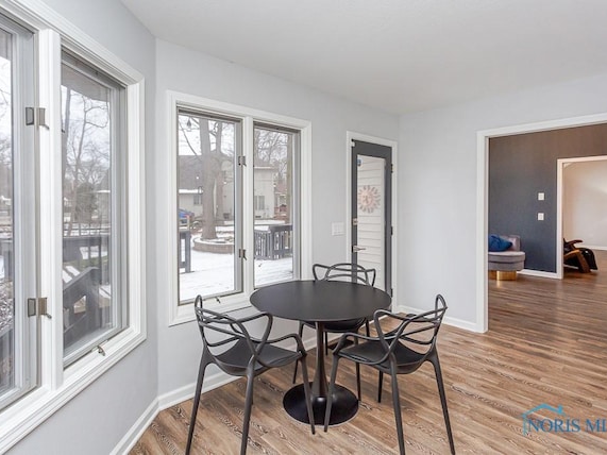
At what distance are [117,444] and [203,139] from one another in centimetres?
196

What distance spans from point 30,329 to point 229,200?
162cm

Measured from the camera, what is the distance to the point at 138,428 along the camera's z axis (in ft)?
7.01

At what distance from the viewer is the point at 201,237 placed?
2.72 m

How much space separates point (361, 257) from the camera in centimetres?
412

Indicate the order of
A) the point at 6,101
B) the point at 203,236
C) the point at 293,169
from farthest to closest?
the point at 293,169 → the point at 203,236 → the point at 6,101

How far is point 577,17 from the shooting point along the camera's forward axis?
2200 mm

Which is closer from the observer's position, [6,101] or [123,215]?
[6,101]

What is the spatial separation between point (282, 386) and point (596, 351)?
2925 mm

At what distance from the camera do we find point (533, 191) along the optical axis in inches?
281

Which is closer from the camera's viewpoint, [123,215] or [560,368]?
[123,215]

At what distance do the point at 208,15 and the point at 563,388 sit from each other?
137 inches

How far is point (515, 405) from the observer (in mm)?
2509

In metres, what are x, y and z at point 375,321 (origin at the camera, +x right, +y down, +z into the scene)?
(0.37, 0.49, 1.92)

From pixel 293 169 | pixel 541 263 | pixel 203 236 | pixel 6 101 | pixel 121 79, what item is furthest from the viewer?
pixel 541 263

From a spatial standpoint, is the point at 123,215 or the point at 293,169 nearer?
the point at 123,215

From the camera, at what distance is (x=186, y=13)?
2.09m

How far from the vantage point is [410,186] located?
445 cm

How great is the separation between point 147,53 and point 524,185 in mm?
7257

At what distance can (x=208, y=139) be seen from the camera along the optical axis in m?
2.71

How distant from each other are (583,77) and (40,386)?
4.32 m

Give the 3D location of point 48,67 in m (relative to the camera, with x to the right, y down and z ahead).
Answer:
(-1.04, -0.65, 1.47)

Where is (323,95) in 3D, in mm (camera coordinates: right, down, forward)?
(191, -1268, 3536)
